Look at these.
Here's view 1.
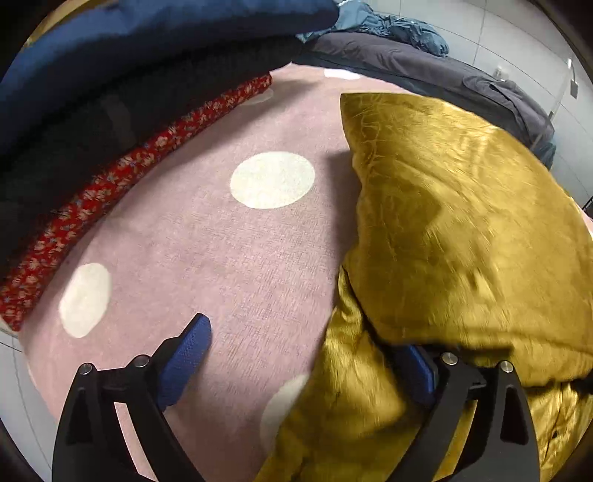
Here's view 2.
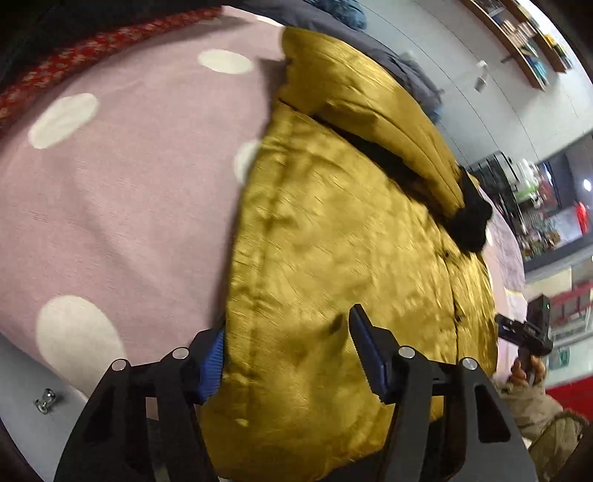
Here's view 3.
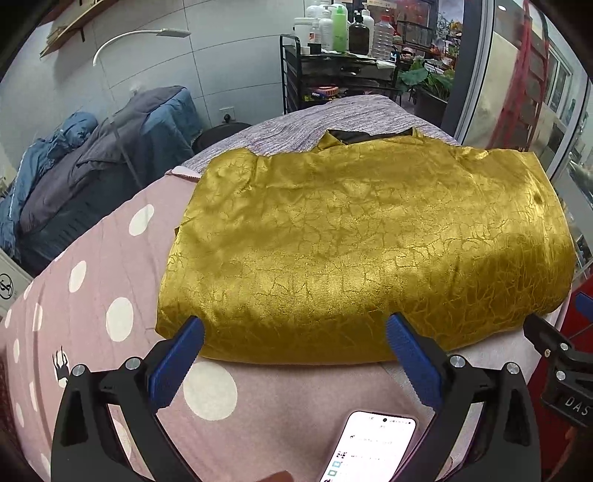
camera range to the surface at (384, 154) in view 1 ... 10.9 cm
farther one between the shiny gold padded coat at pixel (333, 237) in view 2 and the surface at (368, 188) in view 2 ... the surface at (368, 188) in view 2
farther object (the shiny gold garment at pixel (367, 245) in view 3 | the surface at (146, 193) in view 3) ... the surface at (146, 193) in view 3
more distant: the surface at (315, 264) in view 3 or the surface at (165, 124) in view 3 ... the surface at (165, 124) in view 3
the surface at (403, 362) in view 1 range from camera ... 8.4 cm
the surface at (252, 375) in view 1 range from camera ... 10.6 cm
